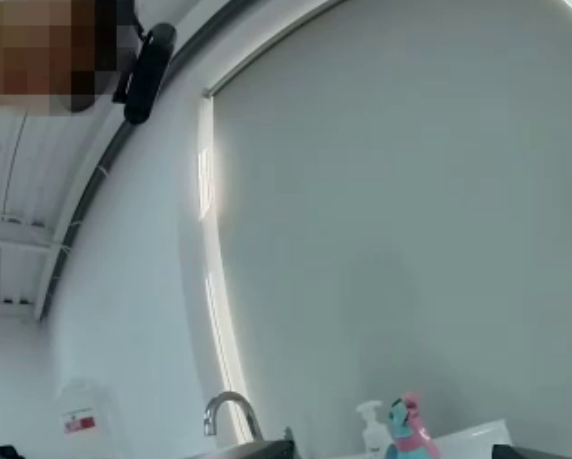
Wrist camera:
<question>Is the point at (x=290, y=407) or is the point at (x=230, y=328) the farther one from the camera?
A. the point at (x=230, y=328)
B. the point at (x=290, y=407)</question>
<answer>A.</answer>
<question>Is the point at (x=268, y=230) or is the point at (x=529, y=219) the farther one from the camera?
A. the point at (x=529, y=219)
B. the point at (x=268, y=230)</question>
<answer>B.</answer>
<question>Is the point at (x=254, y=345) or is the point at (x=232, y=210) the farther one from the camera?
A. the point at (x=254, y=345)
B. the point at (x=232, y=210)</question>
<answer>B.</answer>
